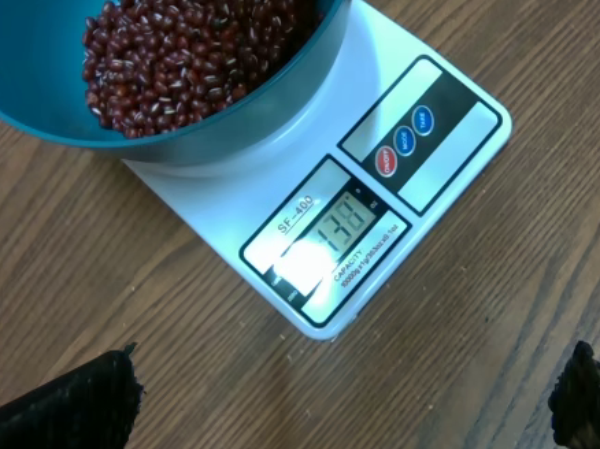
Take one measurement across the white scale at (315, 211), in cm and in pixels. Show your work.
Actual size ~ 15.2 cm
Opposite edges: (223, 259), (425, 44)
Size in pixels = sqrt((425 - 223)**2 + (259 - 44)**2) = 295 px
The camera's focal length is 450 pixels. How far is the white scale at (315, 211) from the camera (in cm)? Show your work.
Distance from the camera = focal length * actual size / size in pixels = 450 * 15.2 / 295 = 23.2 cm
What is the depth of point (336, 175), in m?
0.223
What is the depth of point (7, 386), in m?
0.234
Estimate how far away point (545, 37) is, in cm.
25.2
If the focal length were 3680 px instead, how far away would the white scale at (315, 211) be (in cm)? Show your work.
Distance from the camera = focal length * actual size / size in pixels = 3680 * 15.2 / 295 = 189.6 cm
